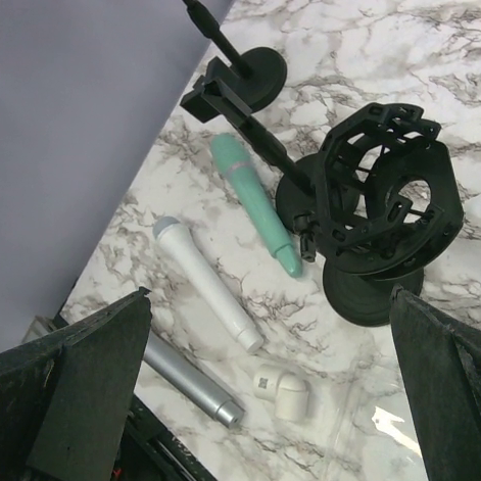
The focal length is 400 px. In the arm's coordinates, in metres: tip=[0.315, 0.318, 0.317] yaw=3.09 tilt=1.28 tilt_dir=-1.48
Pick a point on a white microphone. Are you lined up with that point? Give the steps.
White microphone: pixel (173, 235)
Going straight down, the gripper lands at: (414, 363)
Gap right in the picture ≈ -0.287 m
Gap up in the picture ≈ 0.177 m
Picture right, in the arm's axes = (cos(yaw), sin(yaw)) = (cos(3.09), sin(3.09)) = (-0.999, 0.052)
Picture up, in the arm's axes = (-sin(yaw), cos(yaw)) = (-0.052, -0.999)
Move = gap right · picture right + gap up · picture up = -0.287 · (-0.999, 0.052) + 0.177 · (-0.052, -0.999) = (0.278, -0.192) m
New position = tip + move = (0.315, 0.318) + (0.278, -0.192) = (0.593, 0.126) m
Length of the move = √(0.278² + (-0.192)²) = 0.338 m
Lined up (within 0.02 m)? 0.338 ≥ 0.02, so no
